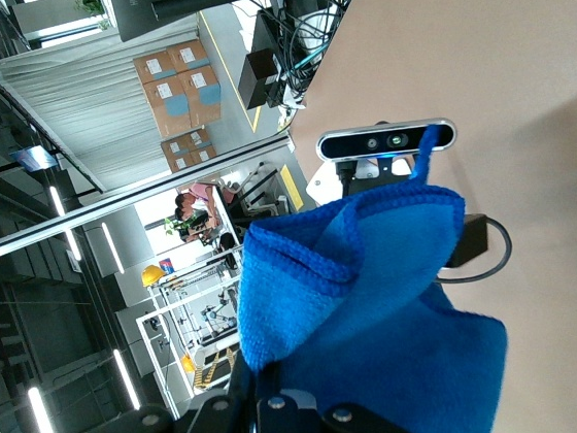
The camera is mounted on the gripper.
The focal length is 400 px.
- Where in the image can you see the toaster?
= Not in this picture.
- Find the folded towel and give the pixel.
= column 365, row 319
